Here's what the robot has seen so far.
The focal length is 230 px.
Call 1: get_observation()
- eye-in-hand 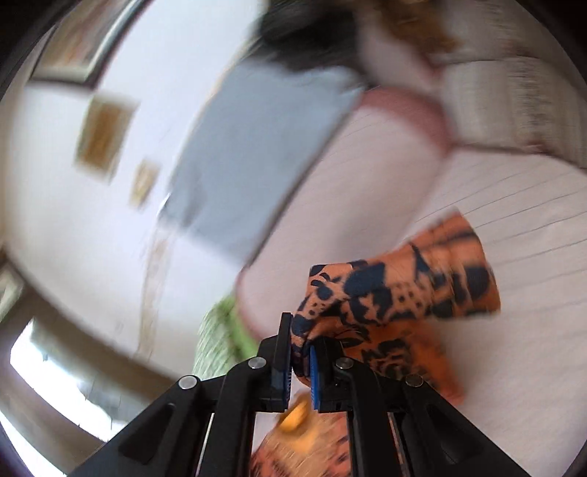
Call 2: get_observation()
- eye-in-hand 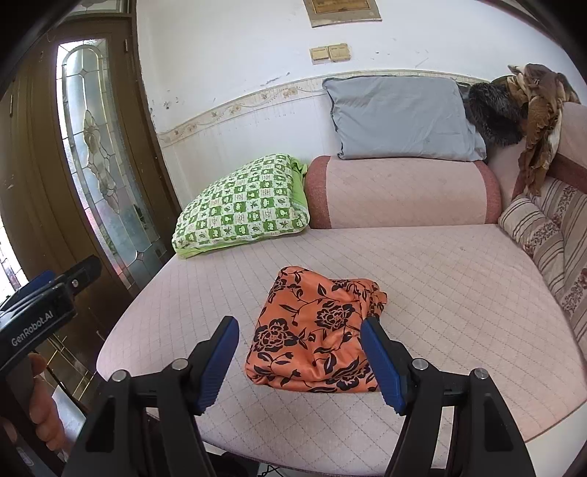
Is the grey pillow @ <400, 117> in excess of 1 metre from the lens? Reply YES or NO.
NO

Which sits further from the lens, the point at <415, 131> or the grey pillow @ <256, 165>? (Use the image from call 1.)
the grey pillow @ <256, 165>

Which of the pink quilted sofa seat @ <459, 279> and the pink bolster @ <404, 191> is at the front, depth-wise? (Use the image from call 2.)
the pink quilted sofa seat

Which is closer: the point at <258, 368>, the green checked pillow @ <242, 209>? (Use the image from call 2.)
the point at <258, 368>

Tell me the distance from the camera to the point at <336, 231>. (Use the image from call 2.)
0.767 metres

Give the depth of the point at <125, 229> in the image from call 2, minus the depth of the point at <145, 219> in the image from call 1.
0.173 metres

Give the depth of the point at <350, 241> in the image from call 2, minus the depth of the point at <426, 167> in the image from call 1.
0.317 metres

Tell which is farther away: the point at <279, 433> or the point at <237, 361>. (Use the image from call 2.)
the point at <237, 361>

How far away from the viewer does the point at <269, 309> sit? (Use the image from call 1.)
0.575 metres

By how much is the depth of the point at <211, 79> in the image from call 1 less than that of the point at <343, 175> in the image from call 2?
0.262 metres

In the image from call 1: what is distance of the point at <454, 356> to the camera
0.219 metres

